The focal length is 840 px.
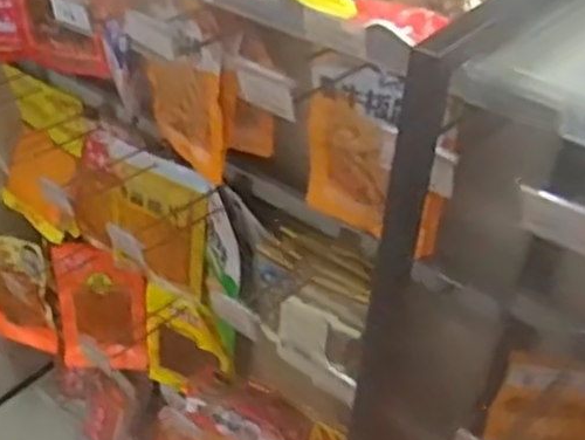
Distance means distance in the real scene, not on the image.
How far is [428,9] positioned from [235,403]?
72.5 cm

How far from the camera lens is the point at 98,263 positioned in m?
1.391

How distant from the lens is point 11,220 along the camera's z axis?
4.524 ft

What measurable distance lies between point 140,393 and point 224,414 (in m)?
0.367

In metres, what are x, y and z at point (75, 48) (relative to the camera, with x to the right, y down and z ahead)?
(-0.315, -0.250, 1.185)

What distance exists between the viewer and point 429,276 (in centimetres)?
99.2

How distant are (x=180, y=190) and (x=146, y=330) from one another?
357 mm

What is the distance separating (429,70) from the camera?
1.732 feet

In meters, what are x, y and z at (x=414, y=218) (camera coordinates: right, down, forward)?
(0.081, -0.001, 0.611)

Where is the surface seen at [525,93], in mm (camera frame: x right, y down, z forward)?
(145, -82, 583)

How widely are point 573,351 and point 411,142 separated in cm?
46.5

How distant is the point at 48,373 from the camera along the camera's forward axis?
1612 mm

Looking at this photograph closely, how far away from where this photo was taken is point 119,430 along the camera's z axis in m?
1.527

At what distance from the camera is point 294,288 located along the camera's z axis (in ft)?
3.362

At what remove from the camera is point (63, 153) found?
1340mm

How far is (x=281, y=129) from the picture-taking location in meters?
1.088
